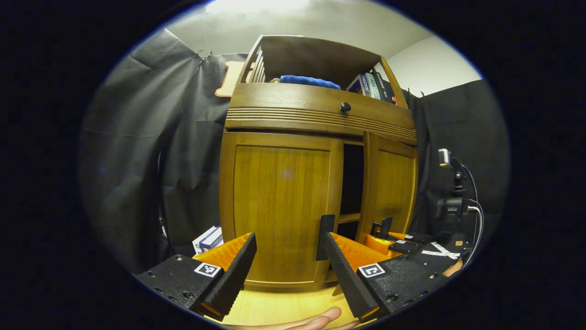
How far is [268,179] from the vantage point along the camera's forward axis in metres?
0.295

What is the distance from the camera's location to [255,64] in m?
0.443

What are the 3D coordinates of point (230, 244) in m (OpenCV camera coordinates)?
(-0.056, 0.079, 0.109)

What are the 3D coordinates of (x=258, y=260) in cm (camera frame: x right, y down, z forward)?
(-8.2, 25.6, 28.6)

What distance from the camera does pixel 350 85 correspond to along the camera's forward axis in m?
0.581

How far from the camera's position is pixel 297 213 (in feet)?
0.977

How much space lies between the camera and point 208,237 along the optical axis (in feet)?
1.082

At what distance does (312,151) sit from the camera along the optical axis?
1.001ft

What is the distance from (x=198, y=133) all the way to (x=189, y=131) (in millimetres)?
50

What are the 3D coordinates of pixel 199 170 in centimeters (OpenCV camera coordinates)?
(-45.1, 1.6, 61.3)

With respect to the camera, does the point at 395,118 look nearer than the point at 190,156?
Yes

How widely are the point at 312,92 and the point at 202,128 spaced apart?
1.915ft

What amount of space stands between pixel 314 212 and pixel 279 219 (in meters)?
0.079

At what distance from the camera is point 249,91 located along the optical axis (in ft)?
0.984

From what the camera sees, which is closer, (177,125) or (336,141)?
(336,141)

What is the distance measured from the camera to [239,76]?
0.319 meters

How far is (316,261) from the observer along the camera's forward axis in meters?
0.297

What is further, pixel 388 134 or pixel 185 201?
pixel 185 201

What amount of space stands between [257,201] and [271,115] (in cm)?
21.0

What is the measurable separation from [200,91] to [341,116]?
77.2 centimetres

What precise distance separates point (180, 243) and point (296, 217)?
693 millimetres
